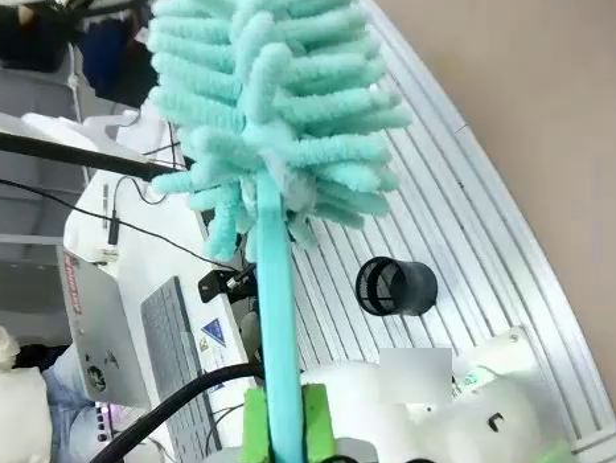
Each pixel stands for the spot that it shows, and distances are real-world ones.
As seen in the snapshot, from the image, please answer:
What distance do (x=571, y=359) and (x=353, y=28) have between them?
54.5 centimetres

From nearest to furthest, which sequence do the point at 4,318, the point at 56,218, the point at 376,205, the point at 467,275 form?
the point at 376,205 → the point at 467,275 → the point at 4,318 → the point at 56,218

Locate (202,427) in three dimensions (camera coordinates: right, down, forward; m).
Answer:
(-0.182, 0.342, 0.769)

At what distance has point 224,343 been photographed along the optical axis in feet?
2.585

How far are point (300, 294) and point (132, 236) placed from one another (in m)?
0.436

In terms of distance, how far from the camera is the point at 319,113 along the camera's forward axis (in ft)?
0.470

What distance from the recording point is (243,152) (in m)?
0.142

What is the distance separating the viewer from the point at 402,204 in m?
0.730

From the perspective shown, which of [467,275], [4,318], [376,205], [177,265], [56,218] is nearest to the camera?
[376,205]

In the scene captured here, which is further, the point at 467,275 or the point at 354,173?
the point at 467,275

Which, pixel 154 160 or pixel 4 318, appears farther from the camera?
pixel 4 318

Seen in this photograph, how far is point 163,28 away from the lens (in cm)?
15.6

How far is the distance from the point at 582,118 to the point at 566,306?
241mm

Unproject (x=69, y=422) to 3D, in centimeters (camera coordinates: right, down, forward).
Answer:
(-74.7, 59.3, 128.0)

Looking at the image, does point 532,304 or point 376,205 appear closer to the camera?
point 376,205

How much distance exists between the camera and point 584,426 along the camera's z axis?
50.0 cm

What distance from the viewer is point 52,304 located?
8.307 ft

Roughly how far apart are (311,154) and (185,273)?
77.7 centimetres

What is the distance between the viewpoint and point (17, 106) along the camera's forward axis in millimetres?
3192

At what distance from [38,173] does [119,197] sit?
3.217m

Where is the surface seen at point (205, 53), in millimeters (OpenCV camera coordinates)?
(-33, -60, 150)

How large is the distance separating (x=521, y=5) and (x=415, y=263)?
383 millimetres

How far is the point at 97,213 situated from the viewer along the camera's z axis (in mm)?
1159
